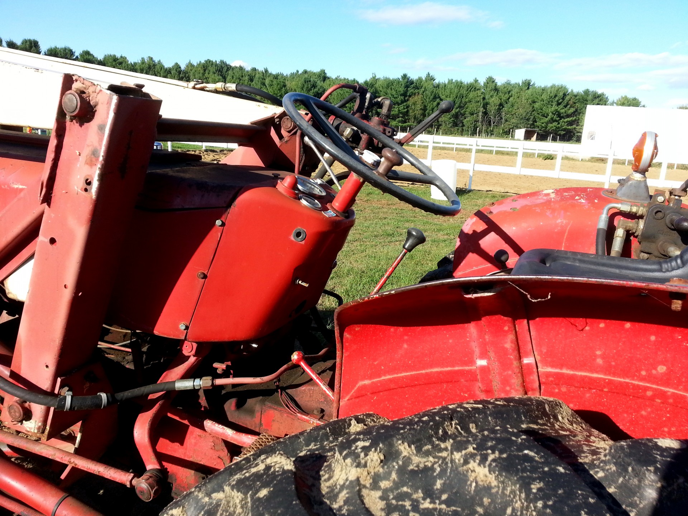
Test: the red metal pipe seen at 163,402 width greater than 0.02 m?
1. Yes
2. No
1.
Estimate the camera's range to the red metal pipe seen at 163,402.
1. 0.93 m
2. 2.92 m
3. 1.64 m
3.
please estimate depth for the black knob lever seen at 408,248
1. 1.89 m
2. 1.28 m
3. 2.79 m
1.
